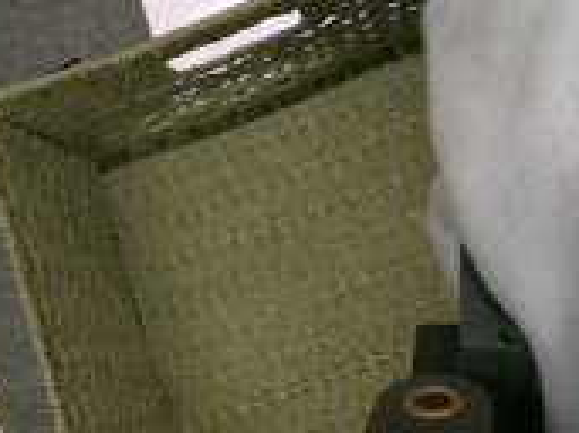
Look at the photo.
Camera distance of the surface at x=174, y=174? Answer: 50.1 centimeters
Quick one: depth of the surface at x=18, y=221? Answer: 40.7 centimeters
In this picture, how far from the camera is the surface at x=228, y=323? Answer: 47.8 centimeters
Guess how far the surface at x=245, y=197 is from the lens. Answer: 48.4 centimeters
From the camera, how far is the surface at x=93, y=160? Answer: 50.3 centimeters
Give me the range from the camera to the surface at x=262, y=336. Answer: 47.0 centimeters
